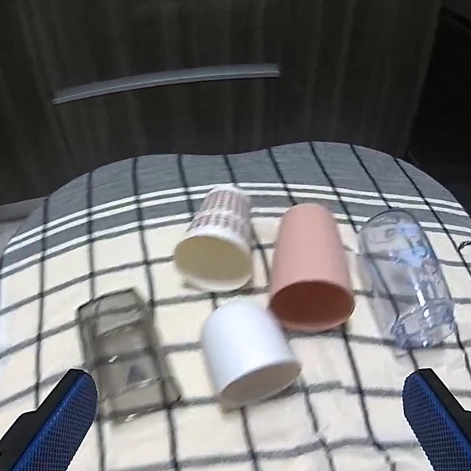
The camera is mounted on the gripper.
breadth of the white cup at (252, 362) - 6.1cm
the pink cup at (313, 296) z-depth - 32.4cm
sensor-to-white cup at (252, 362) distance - 24.6cm
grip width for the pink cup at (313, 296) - 6.4cm
